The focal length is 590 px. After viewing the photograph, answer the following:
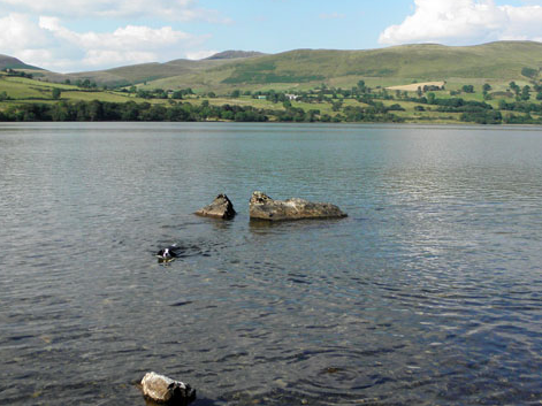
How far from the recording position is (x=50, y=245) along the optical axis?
1117 inches

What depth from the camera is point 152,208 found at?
4036cm

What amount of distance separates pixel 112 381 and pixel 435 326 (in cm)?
983

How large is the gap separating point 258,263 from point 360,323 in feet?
27.2

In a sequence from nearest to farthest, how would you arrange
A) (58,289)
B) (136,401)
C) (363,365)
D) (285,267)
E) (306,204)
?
(136,401)
(363,365)
(58,289)
(285,267)
(306,204)

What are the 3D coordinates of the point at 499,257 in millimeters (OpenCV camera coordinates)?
(10530, 2491, 27923)

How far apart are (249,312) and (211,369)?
454 cm

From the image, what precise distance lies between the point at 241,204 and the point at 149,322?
2573 cm

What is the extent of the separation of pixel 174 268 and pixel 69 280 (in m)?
4.38

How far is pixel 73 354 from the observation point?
50.7 feet

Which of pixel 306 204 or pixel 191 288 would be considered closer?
pixel 191 288

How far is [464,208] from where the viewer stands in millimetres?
42893

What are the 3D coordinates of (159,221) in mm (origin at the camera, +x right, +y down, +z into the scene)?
(-6889, 1146, 35806)

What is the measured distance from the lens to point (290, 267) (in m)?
25.5

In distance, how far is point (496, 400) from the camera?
13.8m

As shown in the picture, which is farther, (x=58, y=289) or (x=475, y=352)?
(x=58, y=289)

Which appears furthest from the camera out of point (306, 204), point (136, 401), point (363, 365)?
point (306, 204)

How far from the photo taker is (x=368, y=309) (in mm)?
19841

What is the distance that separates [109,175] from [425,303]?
4594 centimetres

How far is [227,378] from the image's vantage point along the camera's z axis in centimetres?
1439

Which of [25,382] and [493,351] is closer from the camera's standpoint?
[25,382]

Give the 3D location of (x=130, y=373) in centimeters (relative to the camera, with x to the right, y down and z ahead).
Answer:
(-349, 422, 1452)

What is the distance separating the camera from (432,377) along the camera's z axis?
48.5ft
